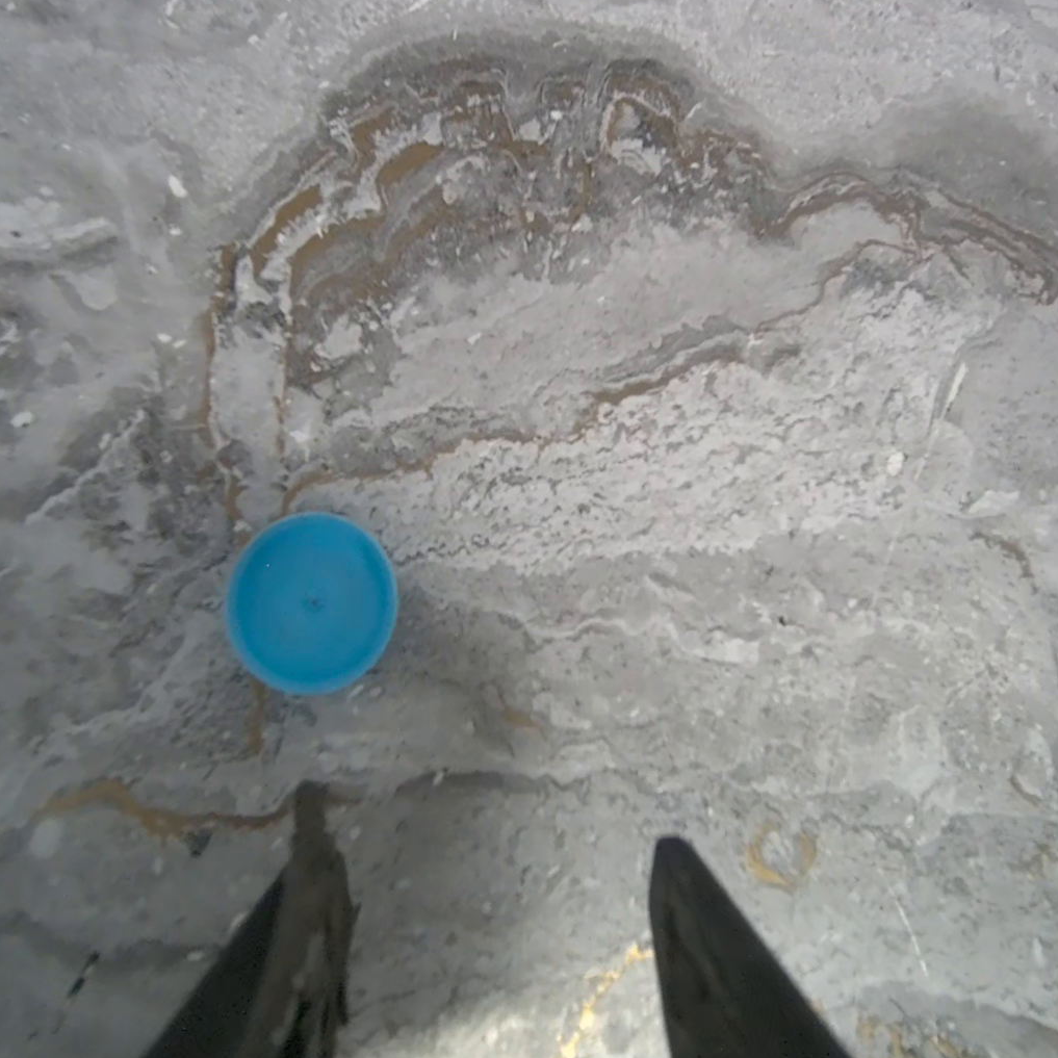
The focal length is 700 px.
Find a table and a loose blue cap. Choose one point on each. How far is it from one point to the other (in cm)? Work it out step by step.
Table: at (813, 544), depth ≈ 14.2 cm
Loose blue cap: at (311, 603), depth ≈ 11.2 cm
Gap across the image ≈ 9.4 cm
Depth gap = 14.2 − 11.2 = 3.0 cm
Straight-line distance = √(gap across the image² + depth gap²) = √(9.4² + 3.0²) = 9.9 cm
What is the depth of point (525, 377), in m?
0.133
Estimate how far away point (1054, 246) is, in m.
0.170
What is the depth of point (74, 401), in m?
0.113
